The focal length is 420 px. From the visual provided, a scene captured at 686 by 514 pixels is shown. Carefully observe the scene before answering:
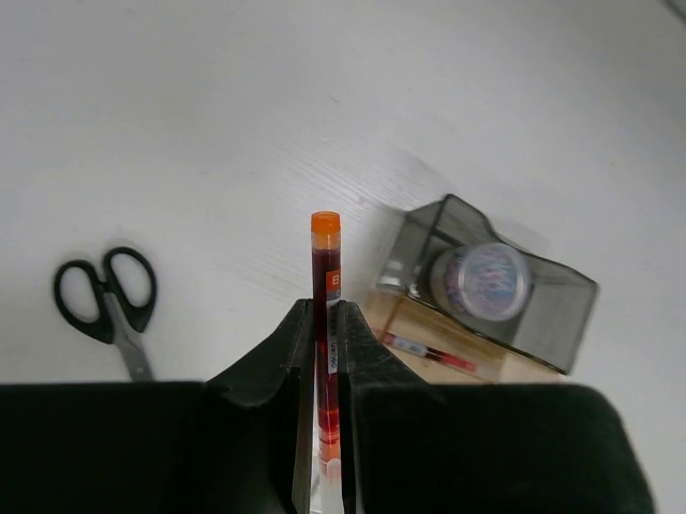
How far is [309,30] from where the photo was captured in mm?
321

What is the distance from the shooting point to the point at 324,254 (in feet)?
0.428

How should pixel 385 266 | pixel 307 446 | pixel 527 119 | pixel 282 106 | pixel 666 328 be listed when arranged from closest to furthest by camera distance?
pixel 307 446
pixel 282 106
pixel 385 266
pixel 527 119
pixel 666 328

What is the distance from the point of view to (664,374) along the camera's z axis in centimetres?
45.2

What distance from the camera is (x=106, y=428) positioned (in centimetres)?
3.1

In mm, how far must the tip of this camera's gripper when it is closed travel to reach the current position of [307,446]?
62

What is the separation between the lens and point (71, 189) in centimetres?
28.0

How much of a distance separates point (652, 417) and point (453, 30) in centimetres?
44.8

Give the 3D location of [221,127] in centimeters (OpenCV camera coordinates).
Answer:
(-9.1, -9.9, 30.6)

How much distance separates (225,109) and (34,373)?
8.83 inches

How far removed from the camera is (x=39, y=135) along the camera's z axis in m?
0.273

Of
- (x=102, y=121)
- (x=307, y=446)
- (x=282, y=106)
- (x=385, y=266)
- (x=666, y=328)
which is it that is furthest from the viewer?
(x=666, y=328)

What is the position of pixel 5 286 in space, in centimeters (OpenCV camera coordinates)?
(-22.3, 1.5, 27.2)

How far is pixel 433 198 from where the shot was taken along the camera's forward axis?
1.181 ft

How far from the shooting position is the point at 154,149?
29.4 centimetres

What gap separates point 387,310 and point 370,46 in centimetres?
21.1

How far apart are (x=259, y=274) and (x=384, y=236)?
106mm

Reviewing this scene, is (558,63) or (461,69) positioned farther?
(558,63)

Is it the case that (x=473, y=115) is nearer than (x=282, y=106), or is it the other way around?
(x=282, y=106)

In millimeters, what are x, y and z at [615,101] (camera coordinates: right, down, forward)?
(268, -161, 413)

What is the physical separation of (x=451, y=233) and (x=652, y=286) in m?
0.250

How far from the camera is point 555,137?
39.4cm

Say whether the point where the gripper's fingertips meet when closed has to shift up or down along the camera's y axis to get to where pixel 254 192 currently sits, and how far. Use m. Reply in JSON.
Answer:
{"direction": "up", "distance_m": 0.070}

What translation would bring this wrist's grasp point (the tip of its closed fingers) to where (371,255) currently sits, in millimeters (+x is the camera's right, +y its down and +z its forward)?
(27, -23, 197)

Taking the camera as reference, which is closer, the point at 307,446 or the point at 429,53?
the point at 307,446

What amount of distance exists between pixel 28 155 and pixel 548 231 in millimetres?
422

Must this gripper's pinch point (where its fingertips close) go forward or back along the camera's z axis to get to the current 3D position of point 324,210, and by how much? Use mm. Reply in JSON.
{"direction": "forward", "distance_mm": 182}
